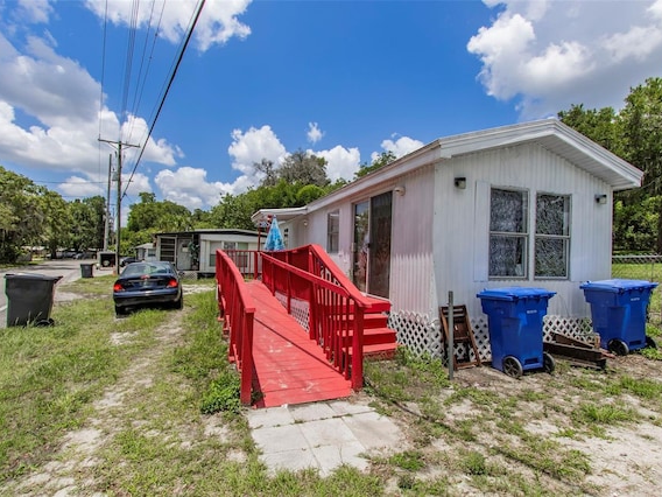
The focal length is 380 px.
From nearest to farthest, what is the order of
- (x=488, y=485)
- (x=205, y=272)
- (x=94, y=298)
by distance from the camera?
(x=488, y=485), (x=94, y=298), (x=205, y=272)

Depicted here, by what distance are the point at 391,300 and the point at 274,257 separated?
355 centimetres

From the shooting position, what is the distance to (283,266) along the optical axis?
6600 millimetres

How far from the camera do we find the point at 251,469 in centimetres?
256

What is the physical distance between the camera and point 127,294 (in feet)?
29.3

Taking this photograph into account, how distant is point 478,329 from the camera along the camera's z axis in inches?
216

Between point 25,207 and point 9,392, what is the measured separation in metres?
41.4

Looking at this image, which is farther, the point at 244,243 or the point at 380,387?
the point at 244,243

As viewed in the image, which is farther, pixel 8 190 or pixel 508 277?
pixel 8 190

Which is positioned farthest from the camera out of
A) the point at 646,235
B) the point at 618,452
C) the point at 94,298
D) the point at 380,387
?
the point at 646,235

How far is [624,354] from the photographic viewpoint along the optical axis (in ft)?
18.2

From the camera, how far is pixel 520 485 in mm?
2459

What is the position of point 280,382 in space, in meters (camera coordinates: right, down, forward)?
(-0.56, 1.48, 4.15)

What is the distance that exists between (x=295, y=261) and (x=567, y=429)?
516 centimetres

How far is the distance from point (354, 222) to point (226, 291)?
293 cm

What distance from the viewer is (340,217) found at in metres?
8.58

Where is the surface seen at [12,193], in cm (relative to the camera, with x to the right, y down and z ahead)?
(-2949, -512, 3477)

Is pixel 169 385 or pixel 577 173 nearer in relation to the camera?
pixel 169 385

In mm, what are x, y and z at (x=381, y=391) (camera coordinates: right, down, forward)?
(544, 1535, 4030)

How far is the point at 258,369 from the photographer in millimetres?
4428

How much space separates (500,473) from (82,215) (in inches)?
3449

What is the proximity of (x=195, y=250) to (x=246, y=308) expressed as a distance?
20.4m

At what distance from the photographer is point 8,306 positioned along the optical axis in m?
7.45
